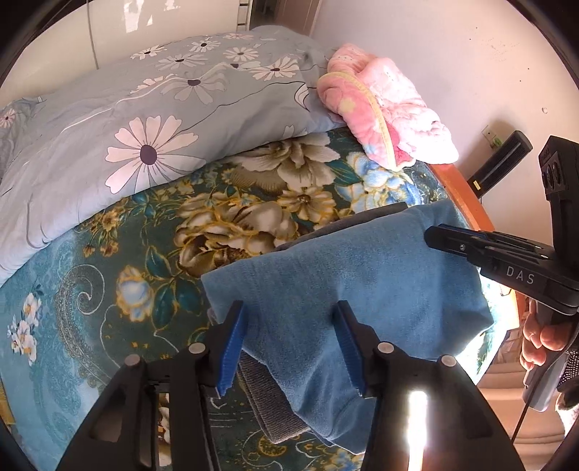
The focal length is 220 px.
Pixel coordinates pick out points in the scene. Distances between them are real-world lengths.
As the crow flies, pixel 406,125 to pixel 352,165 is 6.9 inches.
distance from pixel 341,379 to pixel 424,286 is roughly 4.0 inches
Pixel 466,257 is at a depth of 4.8 inches.
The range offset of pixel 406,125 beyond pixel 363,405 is 10.4 inches.
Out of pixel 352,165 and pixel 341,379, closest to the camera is pixel 341,379.
